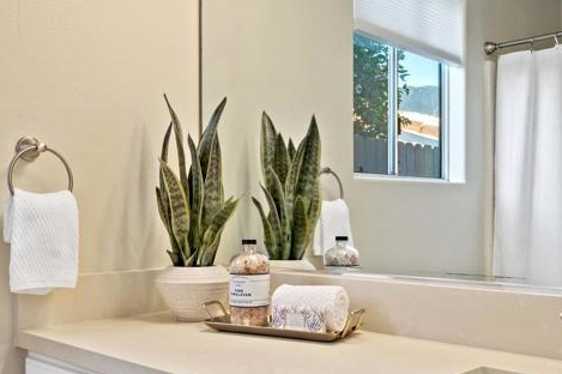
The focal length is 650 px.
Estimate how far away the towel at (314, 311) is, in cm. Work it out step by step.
Endpoints: (269, 307), (350, 309)
Real span: about 17.6 cm
Span in the image = sqrt((350 - 269)^2 + (309 - 307)^2) = 81 px
Depth = focal length * real span / span in the image = 650 * 17.6 / 81 = 141.2 cm
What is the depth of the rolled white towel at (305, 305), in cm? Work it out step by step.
Endpoints: (269, 307), (349, 309)
Real span: about 17.6 cm
Span in the image = sqrt((349 - 269)^2 + (309 - 307)^2) = 80 px
Depth = focal length * real span / span in the image = 650 * 17.6 / 80 = 143.0 cm
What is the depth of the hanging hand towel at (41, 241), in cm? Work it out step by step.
Endpoints: (41, 192), (41, 294)
Real span: about 23.5 cm
Span in the image = 294 - 192 = 102 px
Depth = focal length * real span / span in the image = 650 * 23.5 / 102 = 149.8 cm
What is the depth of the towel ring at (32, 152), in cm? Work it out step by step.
Endpoints: (7, 172), (72, 172)
Real span: about 15.4 cm
Span in the image = 72 - 7 = 65 px
Depth = focal length * real span / span in the image = 650 * 15.4 / 65 = 154.0 cm
